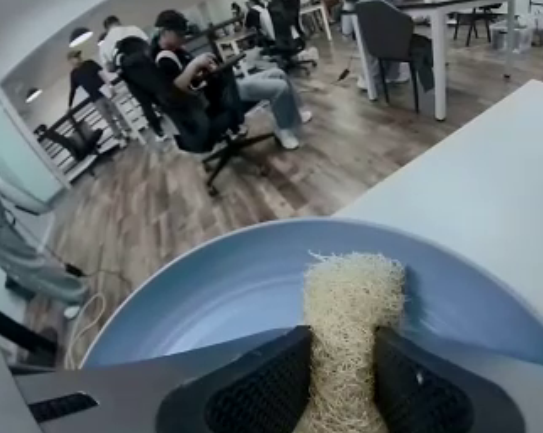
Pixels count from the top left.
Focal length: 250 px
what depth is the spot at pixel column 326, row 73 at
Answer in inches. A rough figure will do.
Around 111 inches
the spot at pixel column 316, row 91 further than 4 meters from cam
No
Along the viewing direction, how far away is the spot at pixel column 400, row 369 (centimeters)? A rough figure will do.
Around 7 centimeters
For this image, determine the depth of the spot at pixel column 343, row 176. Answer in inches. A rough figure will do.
Around 54 inches
